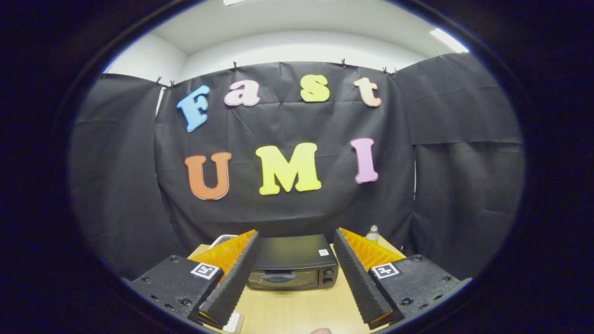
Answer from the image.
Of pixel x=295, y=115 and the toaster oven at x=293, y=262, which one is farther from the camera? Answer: pixel x=295, y=115
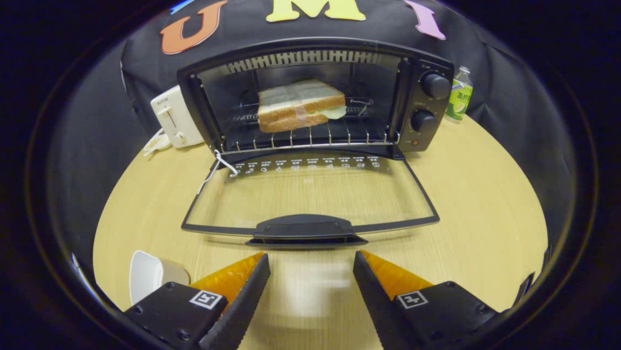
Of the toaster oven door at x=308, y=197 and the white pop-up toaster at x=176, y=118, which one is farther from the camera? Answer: white pop-up toaster
